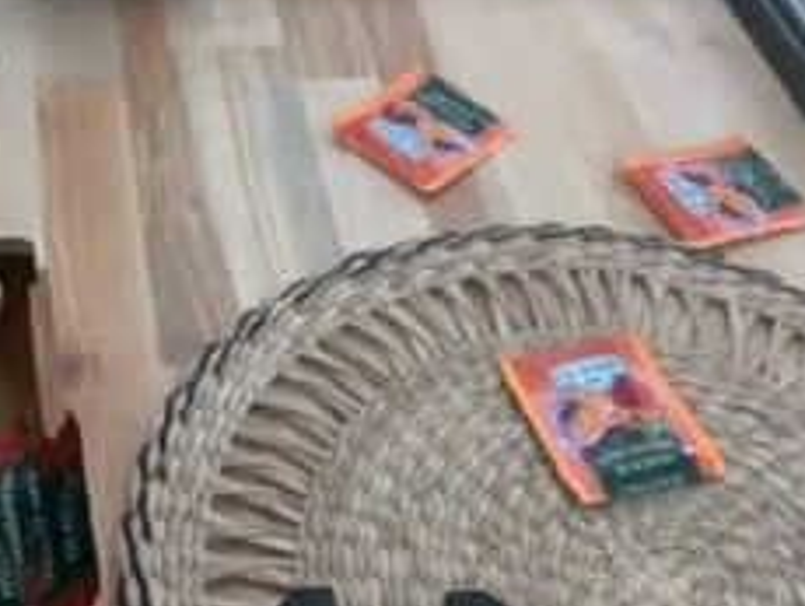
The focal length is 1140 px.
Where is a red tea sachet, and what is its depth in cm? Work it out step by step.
Location: (421, 127)
Endpoints: (373, 98), (475, 166)
Size in the image = √((475 - 373)² + (166 - 98)²) = 123 px
True size ≈ 6.4 cm
Depth = focal length · true size / size in the image = 1140 · 6.4 / 123 = 59.3 cm
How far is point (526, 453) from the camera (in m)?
0.444
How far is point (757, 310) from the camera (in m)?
0.506
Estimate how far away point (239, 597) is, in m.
0.397
